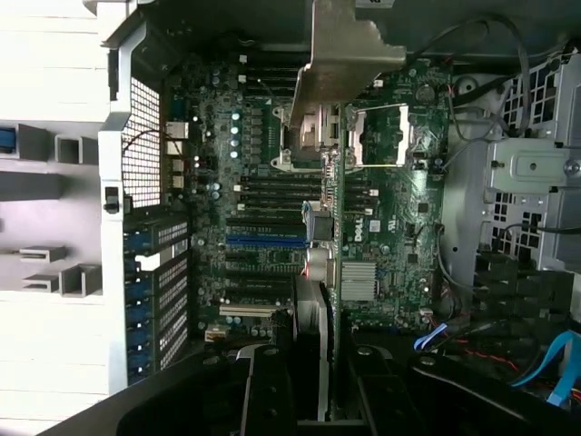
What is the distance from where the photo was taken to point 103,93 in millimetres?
415

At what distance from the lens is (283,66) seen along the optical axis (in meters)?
0.385

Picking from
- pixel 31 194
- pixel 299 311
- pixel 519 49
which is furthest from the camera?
pixel 31 194

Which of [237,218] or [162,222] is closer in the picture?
[162,222]

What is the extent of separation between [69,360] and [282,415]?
0.487 m

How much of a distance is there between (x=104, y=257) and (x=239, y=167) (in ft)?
0.598

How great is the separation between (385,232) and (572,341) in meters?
0.189

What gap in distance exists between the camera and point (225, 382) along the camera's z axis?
9.7 centimetres

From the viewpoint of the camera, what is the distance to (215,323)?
42.1 cm

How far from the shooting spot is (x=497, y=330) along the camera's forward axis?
339 mm

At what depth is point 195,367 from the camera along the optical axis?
0.096m

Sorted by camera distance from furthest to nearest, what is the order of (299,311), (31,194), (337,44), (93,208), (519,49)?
(93,208), (31,194), (519,49), (299,311), (337,44)

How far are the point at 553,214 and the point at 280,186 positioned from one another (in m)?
0.264

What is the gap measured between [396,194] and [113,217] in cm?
28.7

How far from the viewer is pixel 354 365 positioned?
10.2 centimetres

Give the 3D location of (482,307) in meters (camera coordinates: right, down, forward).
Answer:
(0.189, 0.083, 0.348)

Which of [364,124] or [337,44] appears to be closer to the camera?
[337,44]

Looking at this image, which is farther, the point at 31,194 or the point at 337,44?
the point at 31,194

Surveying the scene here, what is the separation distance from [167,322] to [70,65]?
319 mm

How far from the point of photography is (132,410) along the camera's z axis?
0.076 meters

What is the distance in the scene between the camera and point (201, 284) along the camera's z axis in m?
0.418

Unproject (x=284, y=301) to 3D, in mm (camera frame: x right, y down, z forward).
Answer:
(-6, 91, 413)

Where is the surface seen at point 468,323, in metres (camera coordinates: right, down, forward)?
(0.207, 0.117, 0.410)
